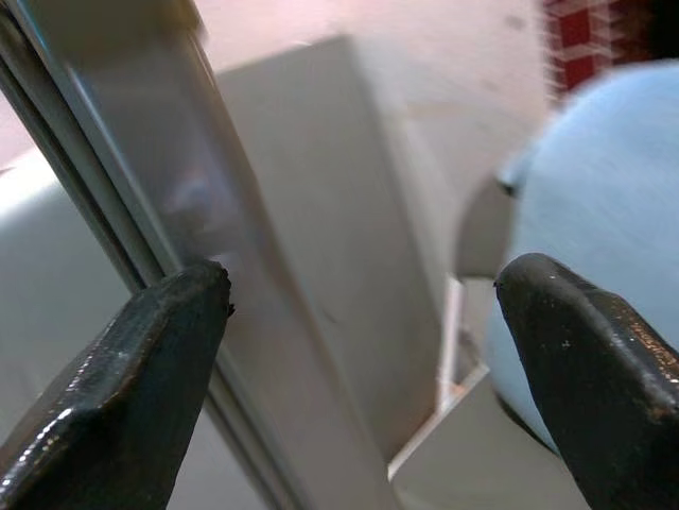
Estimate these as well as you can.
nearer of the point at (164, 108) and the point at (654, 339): The point at (654, 339)
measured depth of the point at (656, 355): 6.2 cm
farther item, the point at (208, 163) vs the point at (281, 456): The point at (281, 456)
